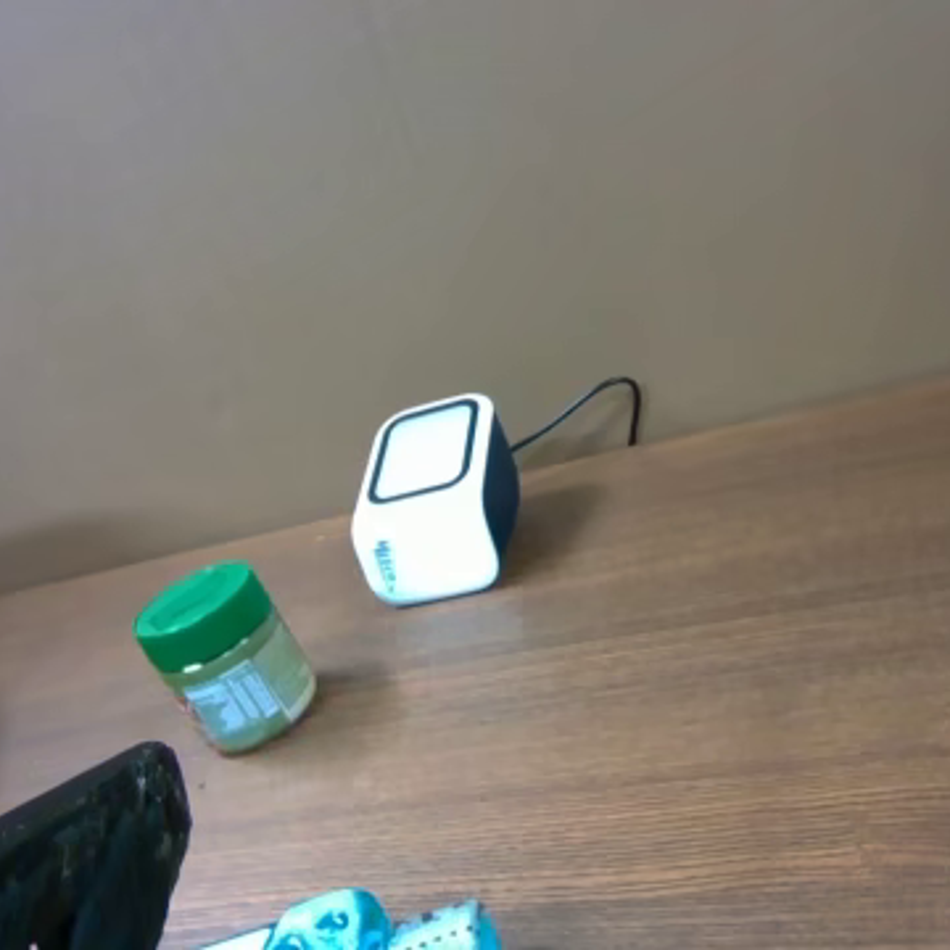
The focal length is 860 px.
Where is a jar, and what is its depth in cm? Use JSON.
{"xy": [212, 632], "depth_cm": 42.6}
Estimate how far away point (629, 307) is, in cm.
60.7
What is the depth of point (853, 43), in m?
0.51
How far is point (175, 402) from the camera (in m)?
0.70
